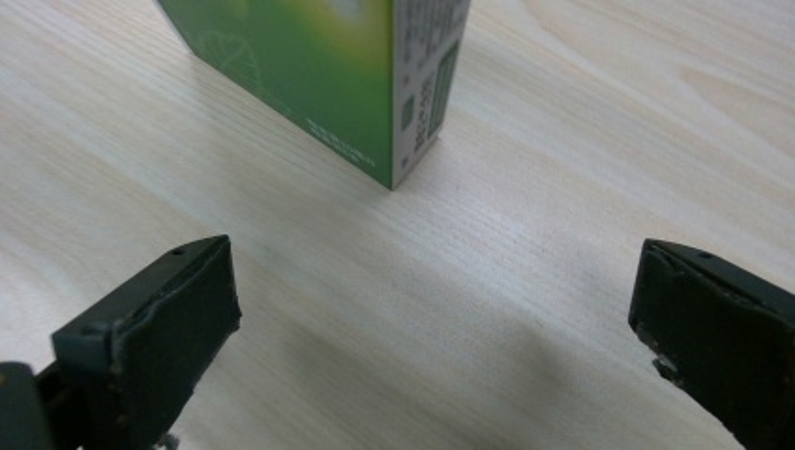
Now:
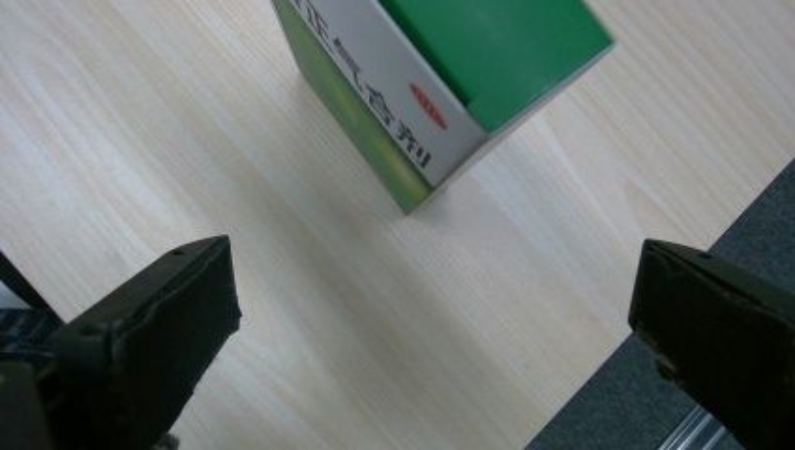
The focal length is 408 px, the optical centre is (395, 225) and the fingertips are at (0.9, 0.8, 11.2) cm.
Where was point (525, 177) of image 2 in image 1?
[543, 97]
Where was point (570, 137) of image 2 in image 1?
[580, 38]
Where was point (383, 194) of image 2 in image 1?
[347, 170]
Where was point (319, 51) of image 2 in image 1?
out of view
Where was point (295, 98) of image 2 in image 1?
[187, 82]
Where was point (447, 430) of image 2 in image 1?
out of view
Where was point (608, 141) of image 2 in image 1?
[630, 31]
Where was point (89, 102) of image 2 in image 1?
out of view
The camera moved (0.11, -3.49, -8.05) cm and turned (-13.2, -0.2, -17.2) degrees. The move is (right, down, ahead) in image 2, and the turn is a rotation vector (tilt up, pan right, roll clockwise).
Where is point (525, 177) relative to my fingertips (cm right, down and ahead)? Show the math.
In image 1: (543, 97)
Lens distortion: small
Without the rotation = (543, 97) rotated by (13.2, 0.2, 17.2) degrees = (607, 42)
Parallax in y = 42 - 177 = -135 px
Pixels from centre = 42 - 225 = -183 px
Depth = (focal length * move down - pixels from centre * move ahead) / parallax = (408 * (-3.49) - (-183) * (-8.05)) / (-135) = (-1423.92 - 1473.15) / (-135) = -2897.07 / (-135) = 21.5 cm
Right of the camera = (x - centre x) * depth / focal length = (525 - 395) * 21.5 / 408 = 6.9 cm
Down from the camera = (y - centre y) * depth / focal length = (177 - 225) * 21.5 / 408 = -2.5 cm
Offset = (right, down, depth) - fingertips = (6.9, -2.5, 21.5) - (0.9, 0.8, 11.2) = (6.0, -3.3, 10.3) cm
Between the fingers? no
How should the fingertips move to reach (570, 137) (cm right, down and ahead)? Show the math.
In image 1: (580, 38)
Lens distortion: small
Without the rotation = (580, 38) rotated by (13.2, 0.2, 17.2) degrees = (674, -14)
Parallax in y = -14 - 137 = -151 px
Pixels from centre = -14 - 225 = -239 px
Depth = (focal length * move down - pixels from centre * move ahead) / parallax = (408 * (-3.49) - (-239) * (-8.05)) / (-151) = (-1423.92 - 1923.95) / (-151) = -3347.87 / (-151) = 22.2 cm
Right of the camera = (x - centre x) * depth / focal length = (570 - 395) * 22.2 / 408 = 9.5 cm
Down from the camera = (y - centre y) * depth / focal length = (137 - 225) * 22.2 / 408 = -4.8 cm
Offset = (right, down, depth) - fingertips = (9.5, -4.8, 22.2) - (0.9, 0.8, 11.2) = (8.6, -5.6, 11.0) cm
Between the fingers? no
